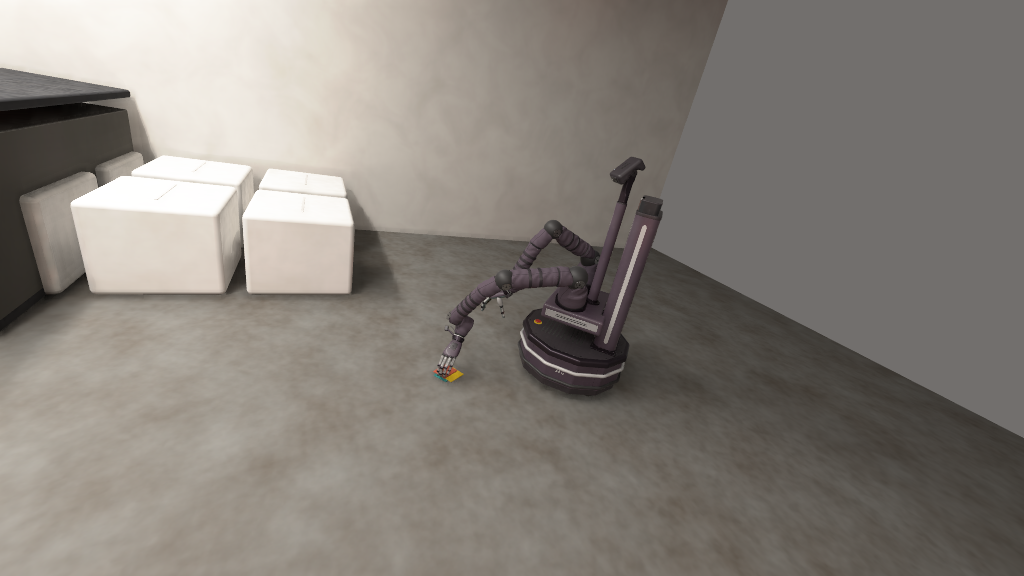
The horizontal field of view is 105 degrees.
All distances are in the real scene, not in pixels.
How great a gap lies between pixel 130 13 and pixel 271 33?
814mm

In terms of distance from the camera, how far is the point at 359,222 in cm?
380.3

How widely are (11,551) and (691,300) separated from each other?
4.246 meters

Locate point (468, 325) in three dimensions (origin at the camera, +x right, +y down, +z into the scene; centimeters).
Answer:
(-22.2, 19.1, 201.5)

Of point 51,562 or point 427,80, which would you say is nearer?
point 51,562

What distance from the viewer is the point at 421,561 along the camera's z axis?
119.2 centimetres

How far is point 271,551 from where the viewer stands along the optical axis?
1.135m

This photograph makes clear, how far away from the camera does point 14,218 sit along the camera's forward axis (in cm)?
175.7

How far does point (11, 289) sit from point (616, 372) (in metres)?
2.811

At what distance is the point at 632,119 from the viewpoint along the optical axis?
4506 mm

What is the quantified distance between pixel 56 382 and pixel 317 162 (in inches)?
95.23

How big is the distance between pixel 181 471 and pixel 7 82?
236.8 cm

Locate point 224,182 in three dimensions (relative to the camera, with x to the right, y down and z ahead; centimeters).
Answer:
(-194.7, -71.5, 267.6)

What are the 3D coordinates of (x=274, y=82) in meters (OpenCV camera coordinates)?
(-1.858, -1.607, 3.091)

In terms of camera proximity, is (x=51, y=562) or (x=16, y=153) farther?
(x=16, y=153)

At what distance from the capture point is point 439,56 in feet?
11.366

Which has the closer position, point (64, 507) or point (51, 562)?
point (51, 562)

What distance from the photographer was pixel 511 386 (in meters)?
2.063

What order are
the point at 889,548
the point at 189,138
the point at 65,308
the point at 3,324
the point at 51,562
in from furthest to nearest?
the point at 189,138
the point at 65,308
the point at 3,324
the point at 889,548
the point at 51,562

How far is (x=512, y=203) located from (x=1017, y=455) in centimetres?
417.1

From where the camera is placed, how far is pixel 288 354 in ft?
6.353

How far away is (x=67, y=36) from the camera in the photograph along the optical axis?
2.570 metres

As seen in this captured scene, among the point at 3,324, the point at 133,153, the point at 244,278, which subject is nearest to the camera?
the point at 3,324
